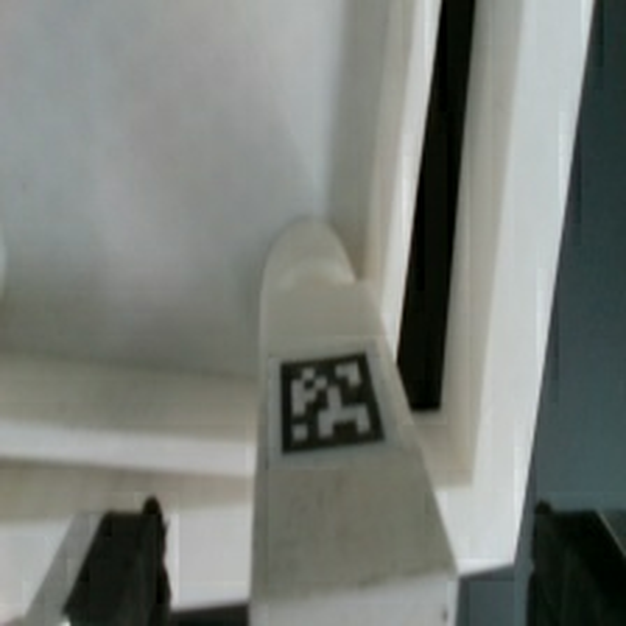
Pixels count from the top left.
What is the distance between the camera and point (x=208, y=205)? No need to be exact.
15 cm
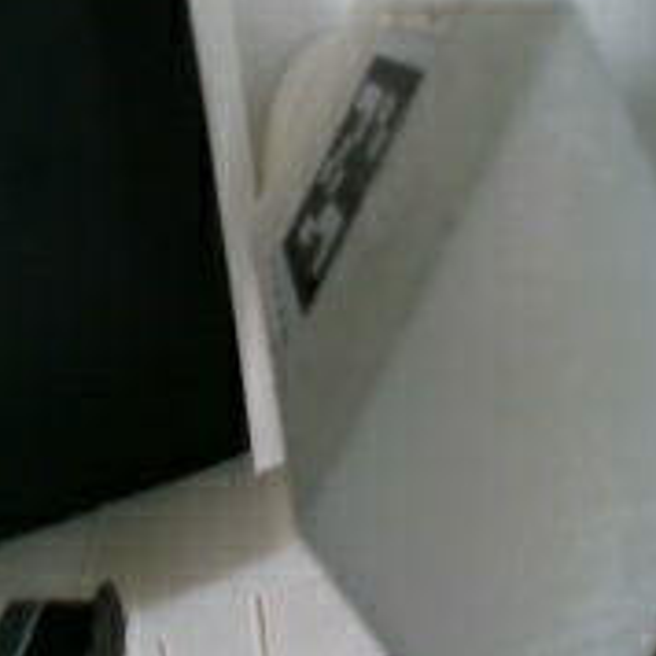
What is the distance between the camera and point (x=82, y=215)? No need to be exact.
12 cm
